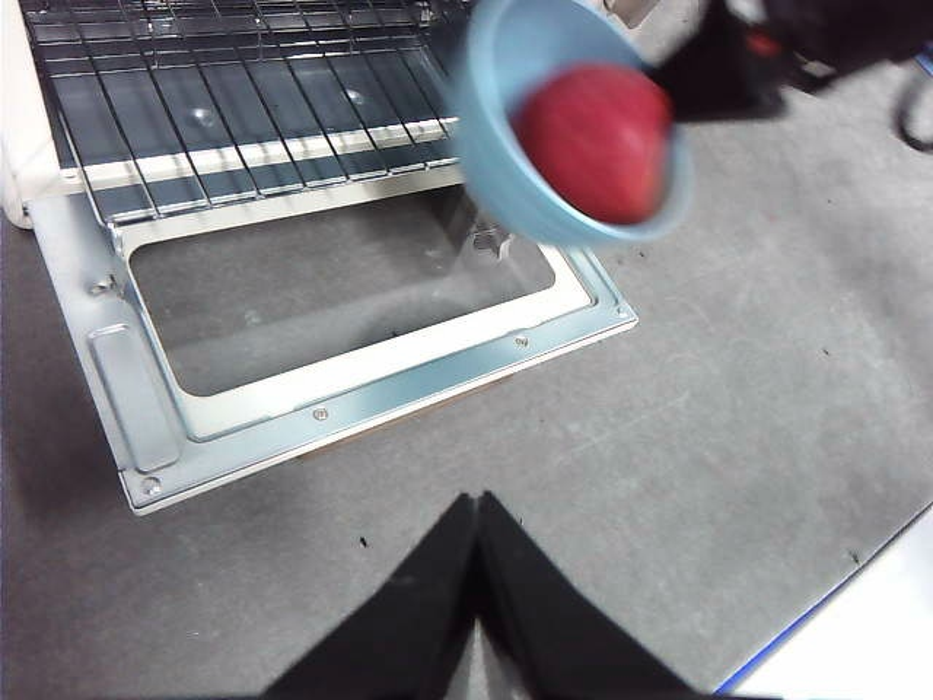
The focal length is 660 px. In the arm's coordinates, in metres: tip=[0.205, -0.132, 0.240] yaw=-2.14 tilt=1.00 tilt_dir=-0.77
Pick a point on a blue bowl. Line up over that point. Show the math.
Blue bowl: at (519, 43)
Where the gripper would land: (334, 693)
Error right in the image ≈ 0.031 m
Error up in the image ≈ 0.234 m
Image right, in the arm's axes = (cos(yaw), sin(yaw)) = (cos(-2.14), sin(-2.14)) = (-0.539, -0.842)
Image up, in the arm's axes = (-sin(yaw), cos(yaw)) = (0.842, -0.539)
Move = error right × image right + error up × image up = 0.031 × (-0.539, -0.842) + 0.234 × (0.842, -0.539) = (0.180, -0.152) m
Target = tip + move = (0.205, -0.132) + (0.180, -0.152) = (0.385, -0.284) m
Length of the move = √(0.180² + (-0.152)²) = 0.236 m
Already lined up (within 0.02 m)? 0.236 ≥ 0.02, so no
